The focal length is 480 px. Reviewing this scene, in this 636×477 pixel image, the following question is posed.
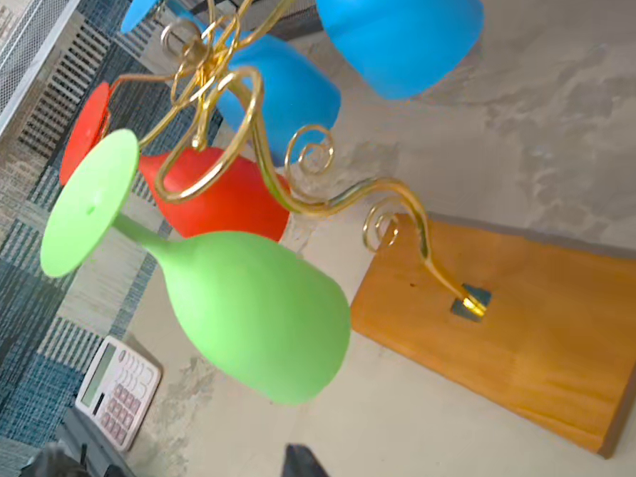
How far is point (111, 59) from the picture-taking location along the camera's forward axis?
0.813 metres

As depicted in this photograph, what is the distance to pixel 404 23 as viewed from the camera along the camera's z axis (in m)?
0.325

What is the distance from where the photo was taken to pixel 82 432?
0.755m

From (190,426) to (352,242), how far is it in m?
0.297

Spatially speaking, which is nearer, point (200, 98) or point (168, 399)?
point (200, 98)

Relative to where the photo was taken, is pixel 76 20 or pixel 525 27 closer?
pixel 525 27

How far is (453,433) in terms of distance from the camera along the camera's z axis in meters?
0.437

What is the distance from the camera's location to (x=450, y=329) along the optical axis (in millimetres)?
447

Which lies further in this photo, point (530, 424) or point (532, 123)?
point (532, 123)

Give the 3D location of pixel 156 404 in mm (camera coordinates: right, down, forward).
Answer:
(-229, 222, 666)

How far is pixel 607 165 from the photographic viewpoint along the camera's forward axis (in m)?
0.463

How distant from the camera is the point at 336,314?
293mm

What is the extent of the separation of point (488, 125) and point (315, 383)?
360 mm

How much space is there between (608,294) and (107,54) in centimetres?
78.2

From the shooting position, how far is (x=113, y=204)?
0.201 m

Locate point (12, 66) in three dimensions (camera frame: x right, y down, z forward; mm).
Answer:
(-476, -255, 650)

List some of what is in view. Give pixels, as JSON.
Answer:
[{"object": "wine glass rack", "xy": [535, 358]}]

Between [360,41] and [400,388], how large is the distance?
28.6cm
